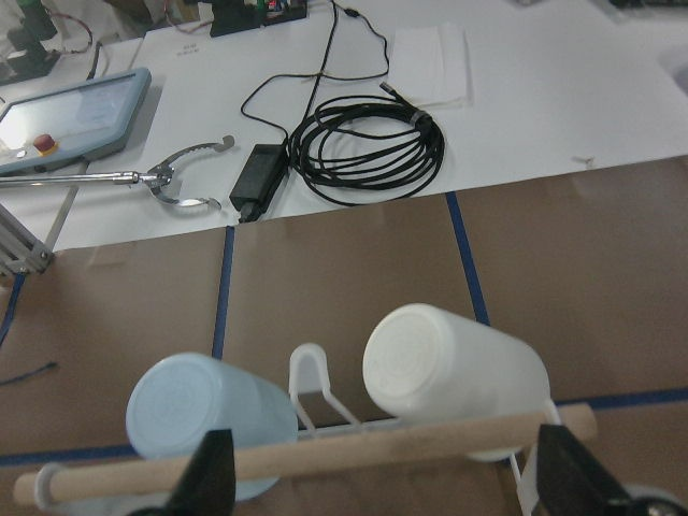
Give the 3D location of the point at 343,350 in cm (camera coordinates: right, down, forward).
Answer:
(-0.2, 8.0, 43.2)

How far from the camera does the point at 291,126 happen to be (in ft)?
2.504

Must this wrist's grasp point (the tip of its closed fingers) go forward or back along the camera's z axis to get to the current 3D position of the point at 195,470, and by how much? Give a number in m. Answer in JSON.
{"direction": "back", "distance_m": 0.039}

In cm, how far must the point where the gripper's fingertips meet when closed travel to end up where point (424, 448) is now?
5.0

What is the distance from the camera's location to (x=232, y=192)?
0.654m

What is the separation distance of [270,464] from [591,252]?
0.354 m

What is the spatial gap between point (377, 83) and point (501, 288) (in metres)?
0.469

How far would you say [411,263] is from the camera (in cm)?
47.4

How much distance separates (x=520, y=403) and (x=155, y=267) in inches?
15.78

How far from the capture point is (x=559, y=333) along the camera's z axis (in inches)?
15.88

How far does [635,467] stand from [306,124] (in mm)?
580

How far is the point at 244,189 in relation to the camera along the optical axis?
65.3 centimetres

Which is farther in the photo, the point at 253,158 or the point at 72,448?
the point at 253,158

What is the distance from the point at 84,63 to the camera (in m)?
1.021

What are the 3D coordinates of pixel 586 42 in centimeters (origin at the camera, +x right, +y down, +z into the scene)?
(36.3, -32.6, 75.4)

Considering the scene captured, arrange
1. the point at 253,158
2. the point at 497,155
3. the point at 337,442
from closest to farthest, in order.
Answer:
1. the point at 337,442
2. the point at 497,155
3. the point at 253,158

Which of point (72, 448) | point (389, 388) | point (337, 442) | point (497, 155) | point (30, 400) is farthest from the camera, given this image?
point (497, 155)

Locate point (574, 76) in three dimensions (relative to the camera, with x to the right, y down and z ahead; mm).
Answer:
(324, -258, 709)

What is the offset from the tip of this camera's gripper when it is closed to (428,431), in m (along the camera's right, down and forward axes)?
(0.022, 0.014, 0.046)

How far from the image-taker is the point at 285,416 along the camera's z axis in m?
0.299

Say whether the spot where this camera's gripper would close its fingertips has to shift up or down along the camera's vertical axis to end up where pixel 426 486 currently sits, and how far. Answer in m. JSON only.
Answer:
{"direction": "down", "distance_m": 0.104}

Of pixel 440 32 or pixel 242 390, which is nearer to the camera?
pixel 242 390

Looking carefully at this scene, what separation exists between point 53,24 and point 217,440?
1165 mm

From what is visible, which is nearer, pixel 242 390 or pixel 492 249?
pixel 242 390

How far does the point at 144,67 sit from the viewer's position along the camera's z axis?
969 mm

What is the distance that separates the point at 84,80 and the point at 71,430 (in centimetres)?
77.8

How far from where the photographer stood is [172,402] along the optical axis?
25.3 centimetres
